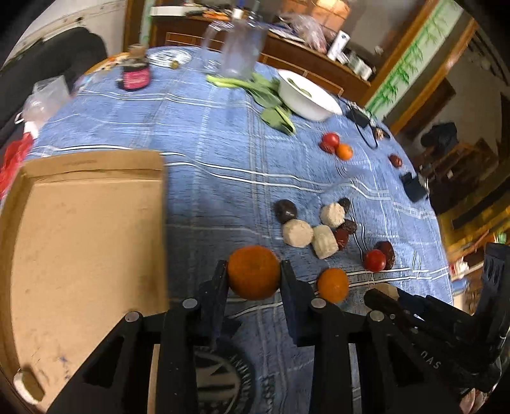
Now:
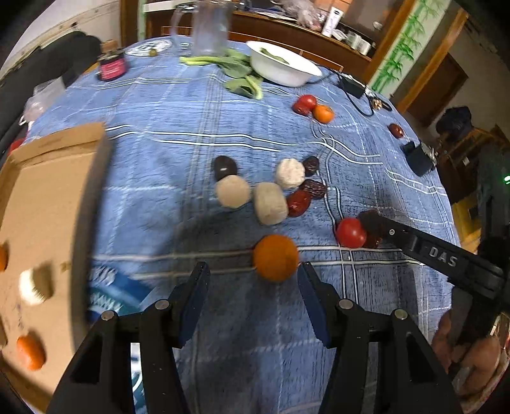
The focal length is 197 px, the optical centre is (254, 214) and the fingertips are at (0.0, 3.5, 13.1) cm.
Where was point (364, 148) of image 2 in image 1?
[376, 185]
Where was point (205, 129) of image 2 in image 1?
[256, 166]
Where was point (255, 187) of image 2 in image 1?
[315, 229]
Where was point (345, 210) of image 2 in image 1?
[367, 241]
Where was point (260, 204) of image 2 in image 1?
[320, 243]
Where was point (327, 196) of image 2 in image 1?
[355, 231]
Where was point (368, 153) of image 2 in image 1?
[380, 189]
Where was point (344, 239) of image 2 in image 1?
[370, 265]
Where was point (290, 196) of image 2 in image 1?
[336, 235]
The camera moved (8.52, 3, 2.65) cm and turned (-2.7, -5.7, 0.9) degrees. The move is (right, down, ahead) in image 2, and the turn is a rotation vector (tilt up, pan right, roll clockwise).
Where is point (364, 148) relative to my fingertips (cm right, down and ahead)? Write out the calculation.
Match in image 1: (376, 185)
Lens distortion: too large to triangulate
Depth by eye: about 26.1 cm
Right of the camera: about 17.4 cm
Down from the camera: about -10.3 cm
From the fingertips = (right, down, depth) - fingertips = (17.4, -10.3, 26.1) - (0.0, 3.5, 13.1) = (17.4, -13.8, 13.0) cm
If I closed now, would that point be between the fingertips? no
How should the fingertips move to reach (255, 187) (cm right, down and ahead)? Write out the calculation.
Match in image 1: (315, 229)
Lens distortion: small
With the camera's turn undone = (315, 229) rotated by (2.7, 5.7, -0.9) degrees = (337, 219)
Parallax in x = 337 - 255 = 82 px
Pixels from centre = 337 - 254 = 83 px
Depth = (focal length * move right - pixels from centre * move ahead) / parallax = (197 * 8.52 - 83 * 2.65) / 82 = (1678.44 - 219.95) / 82 = 1458.49 / 82 = 17.8 cm
Right of the camera = (x - centre x) * depth / focal length = (255 - 254) * 17.8 / 197 = 0.1 cm
Down from the camera = (y - centre y) * depth / focal length = (187 - 214) * 17.8 / 197 = -2.4 cm
From the fingertips = (right, down, depth) - fingertips = (0.1, -2.4, 17.8) - (0.0, 3.5, 13.1) = (0.1, -5.9, 4.7) cm
If I closed now, would that point be between the fingertips? no
